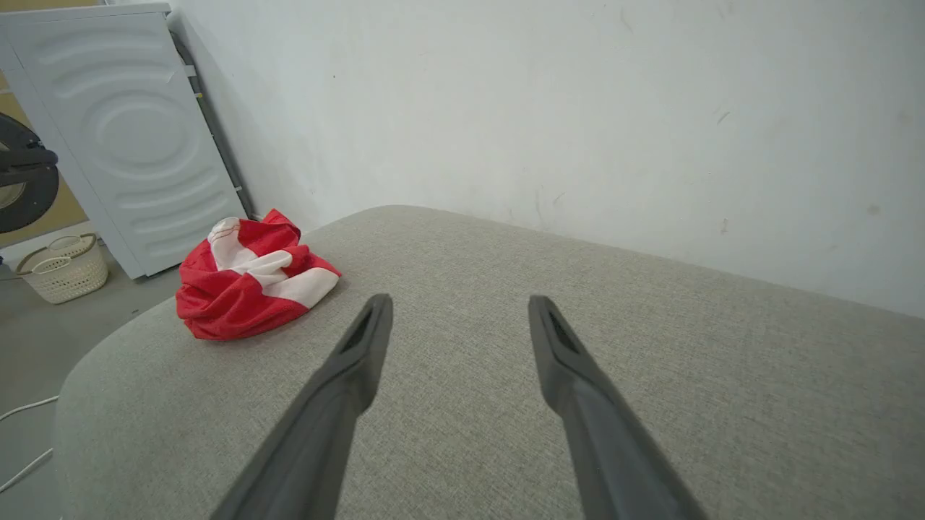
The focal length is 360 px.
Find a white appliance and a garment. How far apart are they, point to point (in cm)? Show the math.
White appliance: at (123, 137), depth ≈ 120.7 cm
Garment: at (246, 282), depth ≈ 30.0 cm
Gap across the image ≈ 108.7 cm
Depth gap = 120.7 - 30.0 = 90.7 cm
Distance = √(gap across the image² + depth gap²) = √(108.7² + 90.7²) = 141.6 cm
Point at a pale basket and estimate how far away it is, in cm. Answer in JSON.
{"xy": [61, 266], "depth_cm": 125.8}
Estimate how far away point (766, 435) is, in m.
0.18
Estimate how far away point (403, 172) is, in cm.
80.3
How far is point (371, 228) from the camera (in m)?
0.52
